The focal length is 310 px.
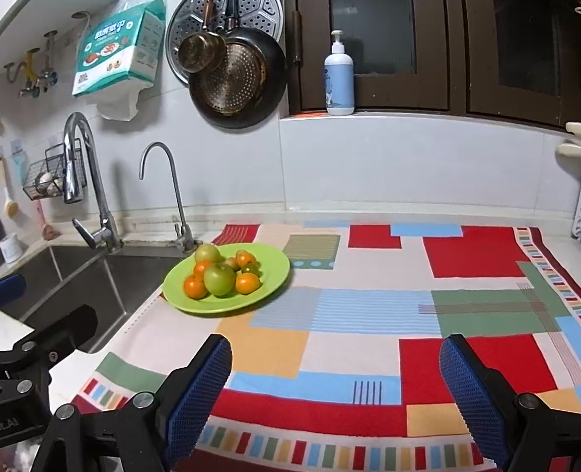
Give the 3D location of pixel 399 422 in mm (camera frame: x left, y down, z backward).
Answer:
(-98, 178, -239)

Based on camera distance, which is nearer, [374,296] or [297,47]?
[374,296]

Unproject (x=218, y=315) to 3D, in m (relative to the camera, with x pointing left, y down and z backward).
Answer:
(0.108, 0.114, -0.433)

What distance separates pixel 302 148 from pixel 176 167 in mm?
332

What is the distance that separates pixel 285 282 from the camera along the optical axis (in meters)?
0.500

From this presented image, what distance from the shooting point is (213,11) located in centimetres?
54.3

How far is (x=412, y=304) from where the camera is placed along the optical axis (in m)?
0.405

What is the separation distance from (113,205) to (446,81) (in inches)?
38.29

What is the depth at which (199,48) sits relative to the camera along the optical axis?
0.500 metres

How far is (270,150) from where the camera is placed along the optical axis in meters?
0.662

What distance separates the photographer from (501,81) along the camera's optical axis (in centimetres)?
51.6

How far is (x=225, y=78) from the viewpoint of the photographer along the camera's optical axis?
57.0 cm

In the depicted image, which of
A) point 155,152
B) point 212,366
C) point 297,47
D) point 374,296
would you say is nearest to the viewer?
point 212,366

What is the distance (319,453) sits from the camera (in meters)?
0.222

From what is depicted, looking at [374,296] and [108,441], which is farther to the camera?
[374,296]

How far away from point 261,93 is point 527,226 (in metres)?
0.657

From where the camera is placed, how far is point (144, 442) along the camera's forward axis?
2.24 inches

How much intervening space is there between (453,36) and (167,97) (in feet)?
2.248

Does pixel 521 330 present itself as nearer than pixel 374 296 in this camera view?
Yes

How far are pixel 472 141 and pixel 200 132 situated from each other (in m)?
0.612

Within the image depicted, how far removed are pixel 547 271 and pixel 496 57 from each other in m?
0.490

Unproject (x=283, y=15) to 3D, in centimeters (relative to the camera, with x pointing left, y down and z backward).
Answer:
(3.4, -46.6, -52.7)

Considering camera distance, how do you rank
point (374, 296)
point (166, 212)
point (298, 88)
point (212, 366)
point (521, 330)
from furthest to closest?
point (166, 212)
point (298, 88)
point (374, 296)
point (521, 330)
point (212, 366)
